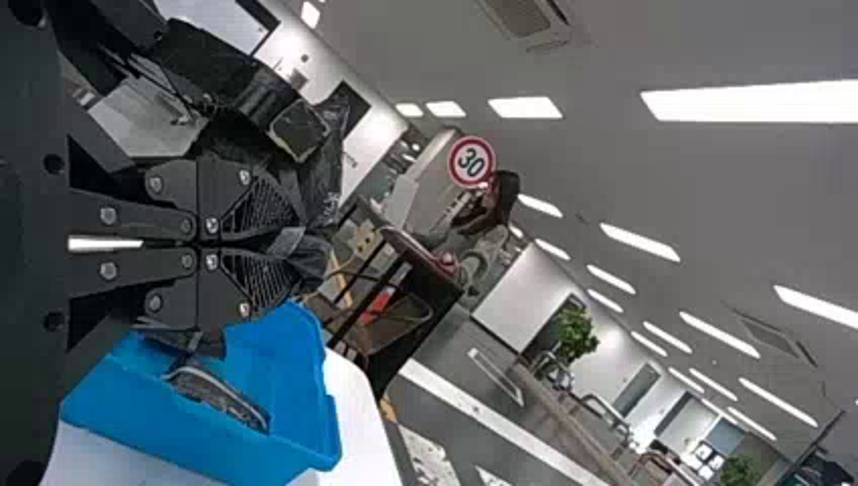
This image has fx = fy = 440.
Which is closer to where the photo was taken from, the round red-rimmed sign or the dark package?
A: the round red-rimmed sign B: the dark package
B
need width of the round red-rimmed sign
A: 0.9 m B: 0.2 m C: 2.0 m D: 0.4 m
D
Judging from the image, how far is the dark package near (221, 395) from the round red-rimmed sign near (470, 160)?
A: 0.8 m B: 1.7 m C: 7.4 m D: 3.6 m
D
